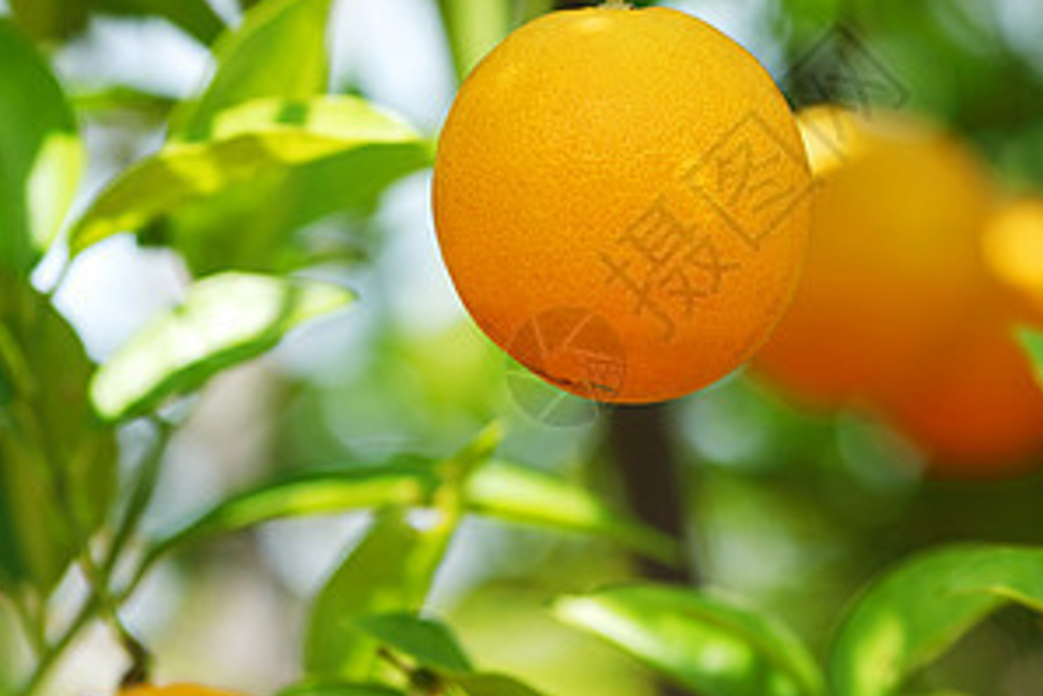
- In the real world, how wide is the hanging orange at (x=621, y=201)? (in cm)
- Around 7.4 centimetres across.
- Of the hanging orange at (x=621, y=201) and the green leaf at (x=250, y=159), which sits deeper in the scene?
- My answer is the green leaf.
